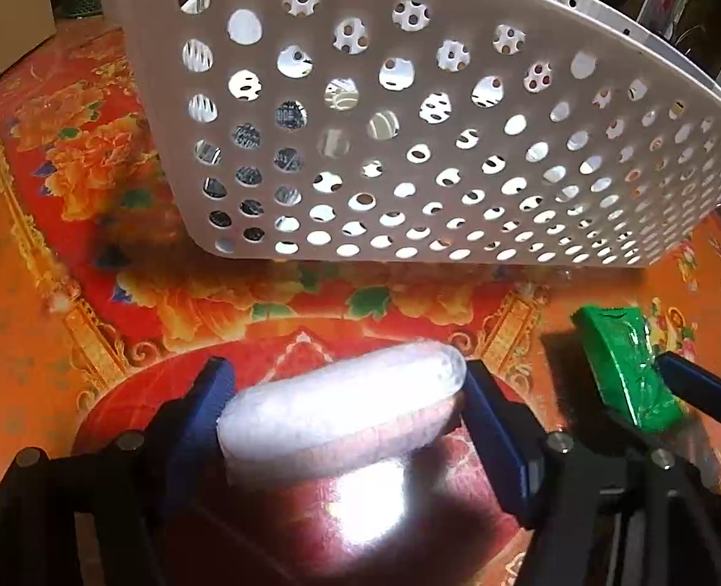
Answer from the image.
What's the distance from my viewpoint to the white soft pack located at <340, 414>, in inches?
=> 4.1
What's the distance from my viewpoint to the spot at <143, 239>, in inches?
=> 6.2
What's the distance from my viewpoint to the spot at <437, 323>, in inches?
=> 6.3
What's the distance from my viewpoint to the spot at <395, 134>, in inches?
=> 3.7
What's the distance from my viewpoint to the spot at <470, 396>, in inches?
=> 4.2
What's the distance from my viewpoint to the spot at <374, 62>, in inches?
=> 3.0
